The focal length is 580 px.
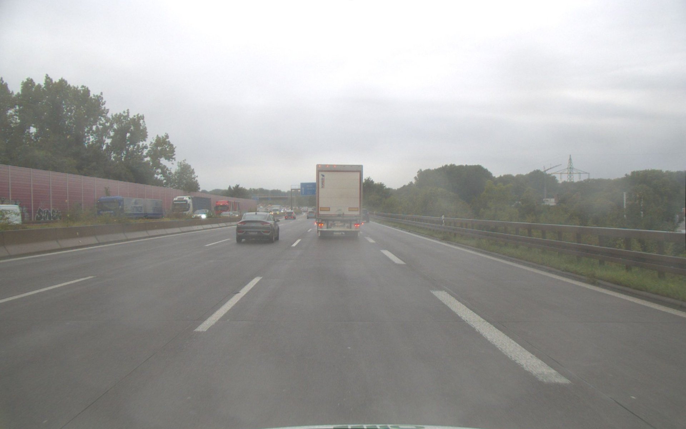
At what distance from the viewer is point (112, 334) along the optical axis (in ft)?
23.7

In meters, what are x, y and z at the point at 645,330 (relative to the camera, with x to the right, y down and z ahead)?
(3.94, 1.51, 7.65)

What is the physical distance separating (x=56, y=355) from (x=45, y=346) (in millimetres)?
449

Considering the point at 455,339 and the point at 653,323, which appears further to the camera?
the point at 653,323

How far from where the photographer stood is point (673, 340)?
7120 mm

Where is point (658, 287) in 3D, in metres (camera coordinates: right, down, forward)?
(5.85, 1.38, 10.90)

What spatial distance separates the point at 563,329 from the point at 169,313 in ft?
18.6

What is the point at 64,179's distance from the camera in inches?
2630

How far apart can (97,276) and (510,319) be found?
978 cm

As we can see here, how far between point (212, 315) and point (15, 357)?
302 centimetres

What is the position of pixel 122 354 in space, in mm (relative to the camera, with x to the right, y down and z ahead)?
(-2449, 1476, 6253)

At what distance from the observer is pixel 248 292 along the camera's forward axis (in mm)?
11169

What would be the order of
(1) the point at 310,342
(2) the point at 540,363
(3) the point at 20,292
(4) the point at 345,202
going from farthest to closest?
(4) the point at 345,202 → (3) the point at 20,292 → (1) the point at 310,342 → (2) the point at 540,363

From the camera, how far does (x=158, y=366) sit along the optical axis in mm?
5728

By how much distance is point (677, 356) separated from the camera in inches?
249

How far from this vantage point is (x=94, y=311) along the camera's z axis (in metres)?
8.92

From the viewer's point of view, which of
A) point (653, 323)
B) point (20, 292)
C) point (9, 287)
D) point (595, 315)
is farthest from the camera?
point (9, 287)

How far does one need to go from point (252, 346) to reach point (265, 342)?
0.30 metres

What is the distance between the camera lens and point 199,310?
8.98m

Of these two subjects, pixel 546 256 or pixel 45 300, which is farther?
pixel 546 256

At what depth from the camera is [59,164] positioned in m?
71.4

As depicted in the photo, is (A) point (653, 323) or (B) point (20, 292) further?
(B) point (20, 292)

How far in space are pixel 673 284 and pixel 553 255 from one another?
22.9ft
